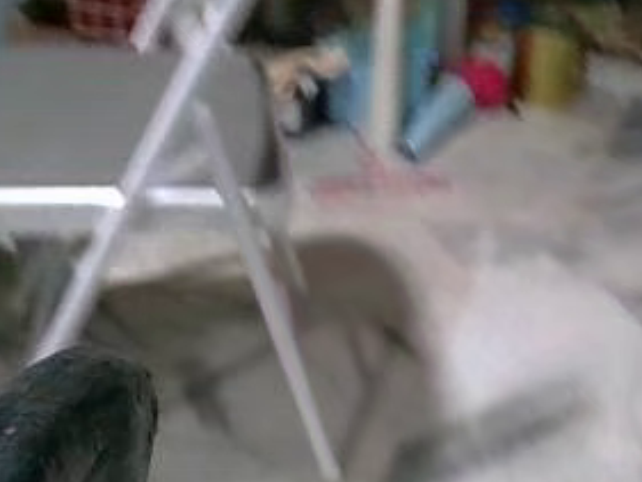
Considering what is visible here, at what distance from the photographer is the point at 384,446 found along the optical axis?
1.173 meters

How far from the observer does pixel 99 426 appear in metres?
0.082

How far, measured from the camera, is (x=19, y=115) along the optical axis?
1023mm

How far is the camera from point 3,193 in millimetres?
887

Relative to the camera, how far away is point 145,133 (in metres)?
0.988

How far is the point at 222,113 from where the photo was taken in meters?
1.043

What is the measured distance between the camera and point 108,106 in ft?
3.433

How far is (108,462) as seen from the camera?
3.30 inches

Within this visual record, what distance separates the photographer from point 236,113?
105.0 centimetres

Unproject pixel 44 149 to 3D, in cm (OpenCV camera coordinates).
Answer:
(-27.5, -8.9, 95.6)
